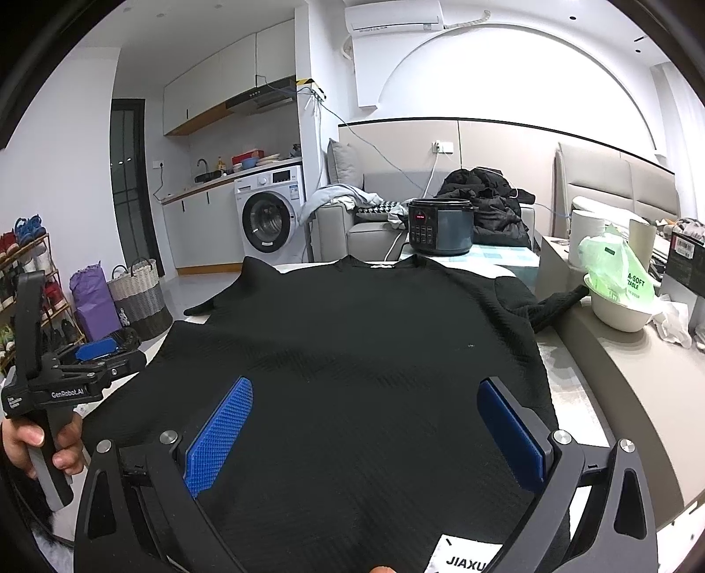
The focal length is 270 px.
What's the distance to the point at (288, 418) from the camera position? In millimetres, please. 244 mm
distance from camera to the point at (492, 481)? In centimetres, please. 16.4 cm
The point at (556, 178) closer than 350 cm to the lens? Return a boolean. True
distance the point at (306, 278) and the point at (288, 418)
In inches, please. 14.2 in
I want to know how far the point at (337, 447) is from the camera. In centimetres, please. 21.3 cm
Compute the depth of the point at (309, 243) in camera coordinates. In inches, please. 85.3 in
